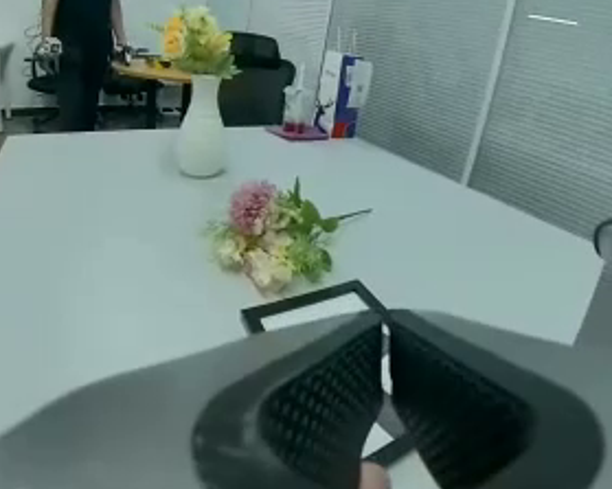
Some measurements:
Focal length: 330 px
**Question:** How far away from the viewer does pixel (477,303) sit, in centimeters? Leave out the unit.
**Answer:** 42.2

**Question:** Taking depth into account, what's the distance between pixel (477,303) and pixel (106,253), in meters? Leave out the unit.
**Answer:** 0.494

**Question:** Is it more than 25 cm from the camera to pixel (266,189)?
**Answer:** yes

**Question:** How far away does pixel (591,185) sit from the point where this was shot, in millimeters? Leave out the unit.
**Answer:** 852

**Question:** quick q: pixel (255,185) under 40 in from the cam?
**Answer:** yes

